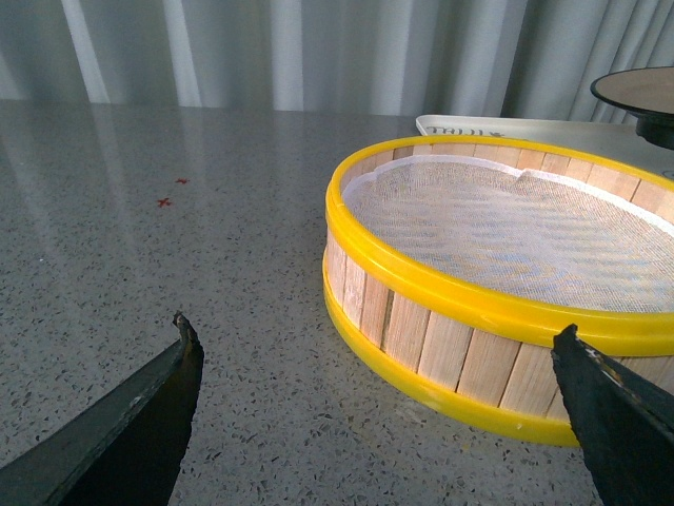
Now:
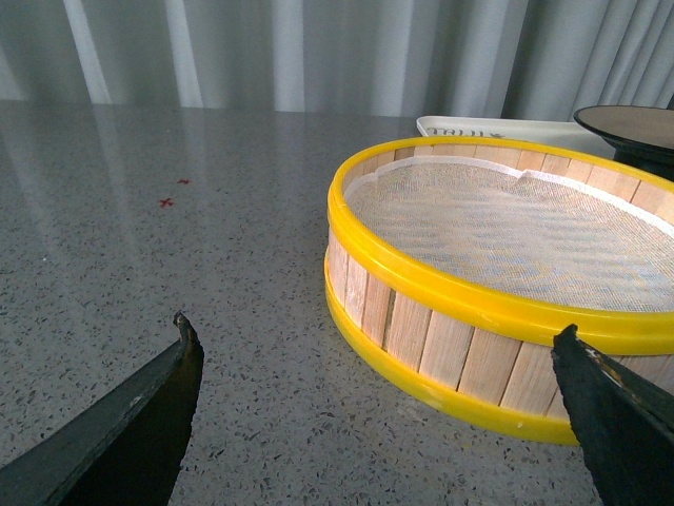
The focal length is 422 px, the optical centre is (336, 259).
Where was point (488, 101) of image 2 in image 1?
[487, 100]
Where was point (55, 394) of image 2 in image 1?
[51, 396]
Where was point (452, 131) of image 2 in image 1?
[451, 130]
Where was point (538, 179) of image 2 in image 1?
[538, 178]
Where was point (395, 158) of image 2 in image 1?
[394, 157]
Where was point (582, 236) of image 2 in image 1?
[582, 236]
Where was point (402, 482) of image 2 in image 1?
[401, 484]
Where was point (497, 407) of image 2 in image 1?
[496, 408]
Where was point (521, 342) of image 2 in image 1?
[521, 343]
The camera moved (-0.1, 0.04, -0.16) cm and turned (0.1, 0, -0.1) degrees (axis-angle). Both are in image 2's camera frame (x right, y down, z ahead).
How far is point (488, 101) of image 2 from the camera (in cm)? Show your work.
Match in image 1: (487, 100)
Lens distortion: small
Corrected for the turn = (487, 100) rotated by (-0.1, 0, 0.1) degrees = (487, 101)
Disparity in x = 487 - 488 = -1 px, too small to triangulate
Depth ≈ 65.9 cm
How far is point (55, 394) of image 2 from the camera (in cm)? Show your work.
Match in image 1: (51, 396)
Lens distortion: small
Corrected for the turn = (51, 396) rotated by (-0.1, 0, 0.1) degrees = (51, 396)
Disparity in x = 51 - 55 = -4 px, too small to triangulate
Depth ≈ 18.8 cm
